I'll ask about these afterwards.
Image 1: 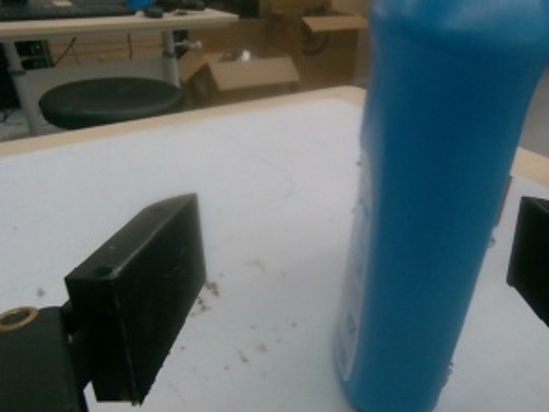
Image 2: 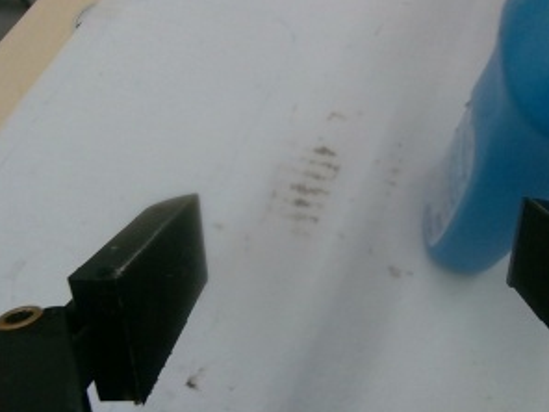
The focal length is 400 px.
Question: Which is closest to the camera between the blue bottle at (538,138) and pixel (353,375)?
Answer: The blue bottle at (538,138).

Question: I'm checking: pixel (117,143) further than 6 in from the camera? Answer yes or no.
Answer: Yes.

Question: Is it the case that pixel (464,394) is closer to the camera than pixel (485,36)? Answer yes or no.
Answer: Yes.

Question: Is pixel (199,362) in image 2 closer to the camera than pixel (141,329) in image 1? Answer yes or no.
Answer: No.

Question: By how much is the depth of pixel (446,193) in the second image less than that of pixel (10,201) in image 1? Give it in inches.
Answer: 4.4 in.

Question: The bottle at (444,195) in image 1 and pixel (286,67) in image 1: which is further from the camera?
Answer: Pixel (286,67) in image 1.

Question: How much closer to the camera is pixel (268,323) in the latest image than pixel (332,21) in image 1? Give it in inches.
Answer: 90.6 in.

